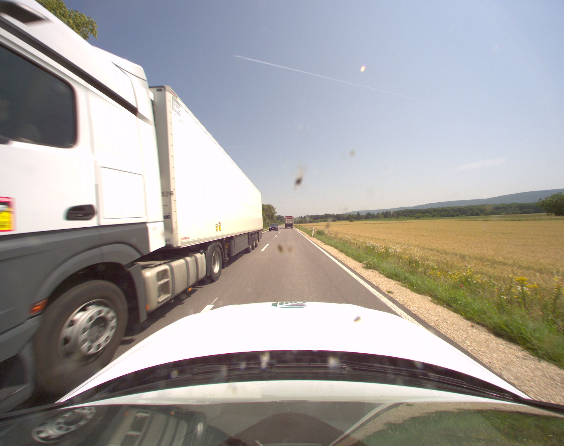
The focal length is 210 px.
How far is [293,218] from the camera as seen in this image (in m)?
61.9

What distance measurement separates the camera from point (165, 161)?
3.65 m

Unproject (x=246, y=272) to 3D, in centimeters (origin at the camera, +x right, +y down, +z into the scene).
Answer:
(-124, 158, 663)

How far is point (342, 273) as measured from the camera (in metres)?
6.18

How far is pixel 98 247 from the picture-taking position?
2.29 meters

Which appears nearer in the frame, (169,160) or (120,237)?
(120,237)

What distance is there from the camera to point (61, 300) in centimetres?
214

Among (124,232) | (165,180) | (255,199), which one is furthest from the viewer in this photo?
(255,199)

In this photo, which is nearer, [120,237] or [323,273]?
[120,237]

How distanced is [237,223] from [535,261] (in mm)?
10481

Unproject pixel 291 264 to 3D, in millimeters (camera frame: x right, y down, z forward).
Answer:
(205, 1550, 7776)

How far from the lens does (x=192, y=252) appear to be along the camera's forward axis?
466 cm

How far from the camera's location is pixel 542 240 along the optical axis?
42.8ft

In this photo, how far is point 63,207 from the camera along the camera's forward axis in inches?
80.4

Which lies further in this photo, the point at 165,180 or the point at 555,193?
the point at 555,193

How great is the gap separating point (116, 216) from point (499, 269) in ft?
30.8

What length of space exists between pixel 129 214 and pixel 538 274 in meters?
9.37

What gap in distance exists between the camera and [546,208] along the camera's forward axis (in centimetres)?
7475

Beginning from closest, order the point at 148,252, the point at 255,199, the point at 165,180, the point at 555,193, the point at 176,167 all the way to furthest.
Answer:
the point at 148,252, the point at 165,180, the point at 176,167, the point at 255,199, the point at 555,193

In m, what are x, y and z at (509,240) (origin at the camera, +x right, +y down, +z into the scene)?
(14.61, 1.18, 13.79)

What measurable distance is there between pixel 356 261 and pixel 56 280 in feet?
27.3

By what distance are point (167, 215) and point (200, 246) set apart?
2656 mm

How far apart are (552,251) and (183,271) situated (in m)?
14.3
